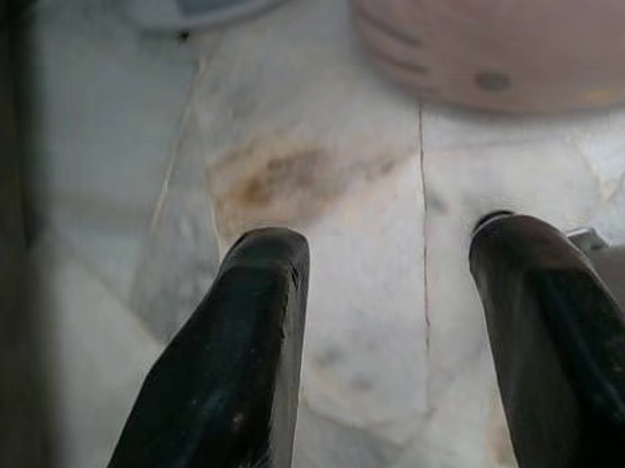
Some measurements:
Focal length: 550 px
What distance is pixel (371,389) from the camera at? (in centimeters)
About 65cm.
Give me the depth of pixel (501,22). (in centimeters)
About 38cm.
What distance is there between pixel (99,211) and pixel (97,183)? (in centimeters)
About 4cm.
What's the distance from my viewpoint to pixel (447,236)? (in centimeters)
About 62cm.
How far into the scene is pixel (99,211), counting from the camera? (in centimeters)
About 73cm.
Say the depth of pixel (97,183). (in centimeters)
About 73cm.
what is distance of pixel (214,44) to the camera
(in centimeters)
About 66cm.
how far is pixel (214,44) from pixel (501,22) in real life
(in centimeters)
About 38cm.
